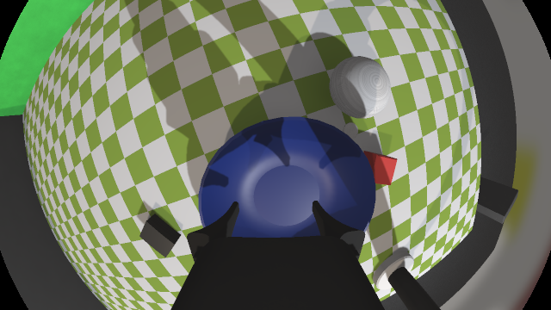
Question: Which of these is nearer to the robot's fingertips: the block seen at [381, 167] or the block seen at [159, 235]?
Answer: The block seen at [381, 167] is the closer one.

Question: Shift the hand to face the ball seen at [360, 87]: how much over and up or down in cm? No need to be exact.
Answer: 7 centimetres right and 11 centimetres up to line up with the ball seen at [360, 87].

Question: gripper to the bowl seen at [287, 179] move?? left right up down fwd back
In cm, please. No need to be exact.
Answer: 1 centimetre right, 1 centimetre up and 4 centimetres forward to get there.

Question: The coin seen at [350, 130] — how much sideways and how much up or down to line up in cm? No need to be exact.
Answer: The move is 9 centimetres right and 7 centimetres up.

Question: Where is the surface at [335, 189] left-right relative to the gripper fingers, and how far in cm? No need to be exact.
Answer: Around 7 centimetres right.

Question: how far forward must the claw go to be level with the surface at [77, 110]
In cm, please. No need to be exact.
Answer: 4 centimetres more.

